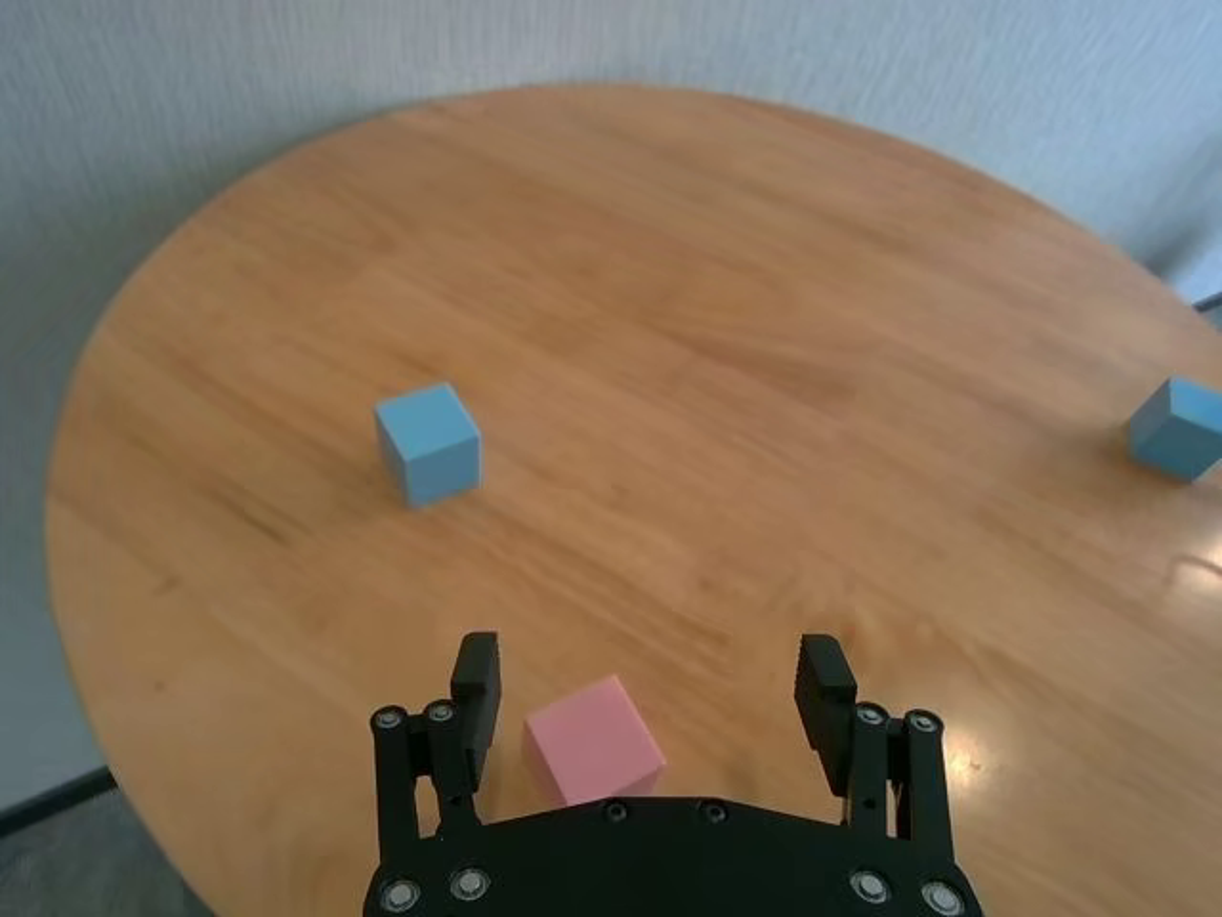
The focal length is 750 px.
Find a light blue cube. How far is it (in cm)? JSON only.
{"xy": [426, 428], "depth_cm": 27.4}
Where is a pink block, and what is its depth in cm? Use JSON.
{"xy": [592, 746], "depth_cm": 20.5}
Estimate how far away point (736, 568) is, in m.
0.288
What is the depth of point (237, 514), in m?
0.277
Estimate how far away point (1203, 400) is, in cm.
34.1
